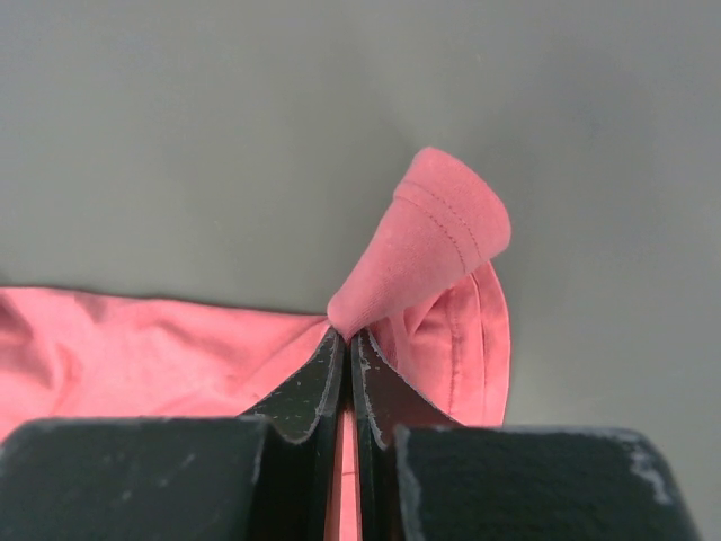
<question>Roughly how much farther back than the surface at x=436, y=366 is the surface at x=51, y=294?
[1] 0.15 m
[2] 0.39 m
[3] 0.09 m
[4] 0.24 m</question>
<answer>3</answer>
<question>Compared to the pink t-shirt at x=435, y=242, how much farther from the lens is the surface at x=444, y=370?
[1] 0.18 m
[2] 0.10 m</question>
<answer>2</answer>
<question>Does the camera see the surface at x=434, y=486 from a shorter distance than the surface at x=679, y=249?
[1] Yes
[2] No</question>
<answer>1</answer>
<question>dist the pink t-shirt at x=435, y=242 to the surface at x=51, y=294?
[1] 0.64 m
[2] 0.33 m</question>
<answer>2</answer>
